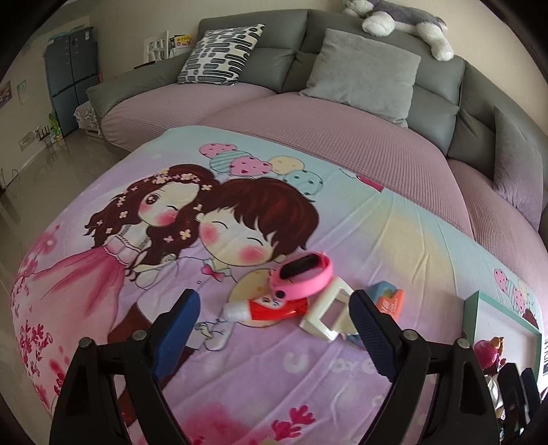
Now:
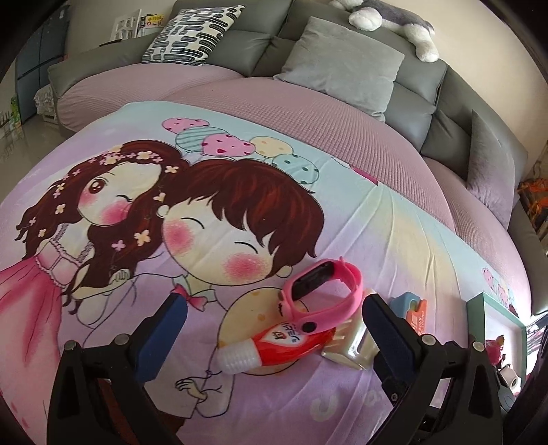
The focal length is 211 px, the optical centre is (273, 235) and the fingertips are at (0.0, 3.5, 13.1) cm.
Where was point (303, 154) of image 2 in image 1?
[312, 169]
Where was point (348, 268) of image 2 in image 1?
[322, 257]
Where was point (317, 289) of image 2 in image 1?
[302, 273]
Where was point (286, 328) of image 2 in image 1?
[272, 296]
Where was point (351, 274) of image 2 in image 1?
[323, 261]
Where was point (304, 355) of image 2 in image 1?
[284, 318]
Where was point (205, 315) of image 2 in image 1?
[222, 284]
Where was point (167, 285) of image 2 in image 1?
[200, 265]
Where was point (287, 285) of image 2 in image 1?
[278, 268]
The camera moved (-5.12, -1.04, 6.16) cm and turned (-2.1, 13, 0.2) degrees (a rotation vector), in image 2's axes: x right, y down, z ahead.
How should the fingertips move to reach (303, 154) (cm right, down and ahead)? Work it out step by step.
Match in image 1: (312, 169)
Lens distortion: small
With the camera's turn undone = (312, 169) rotated by (2.1, -13, -0.2) degrees = (264, 161)
Disparity in x = 264 - 303 = -39 px
Pixels from centre = 264 - 273 = -9 px
Depth = (focal length * move right - pixels from centre * move ahead) / disparity = (211 * (-5.12) - (-9) * 6.16) / (-39) = (-1080.32 - (-55.44)) / (-39) = -1024.88 / (-39) = 26.3 cm
Right of the camera ≈ 4.0 cm
Down from the camera ≈ -10.7 cm
Offset = (right, down, depth) - fingertips = (4.0, -10.7, 26.3) - (0.0, 3.5, 13.1) = (4.0, -14.2, 13.2) cm
Between the fingers? no
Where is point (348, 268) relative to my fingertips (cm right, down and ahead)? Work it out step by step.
Match in image 1: (322, 257)
Lens distortion: small
With the camera's turn undone = (322, 257) rotated by (2.1, -13, -0.2) degrees = (273, 249)
Disparity in x = 273 - 348 = -75 px
Pixels from centre = 273 - 273 = 0 px
Depth = (focal length * move right - pixels from centre * move ahead) / disparity = (211 * (-5.12) - 0 * 6.16) / (-75) = (-1080.32 - 0) / (-75) = -1080.32 / (-75) = 14.4 cm
Right of the camera ≈ 5.4 cm
Down from the camera ≈ 2.4 cm
Offset = (right, down, depth) - fingertips = (5.4, 2.4, 14.4) - (0.0, 3.5, 13.1) = (5.4, -1.1, 1.3) cm
Between the fingers? no
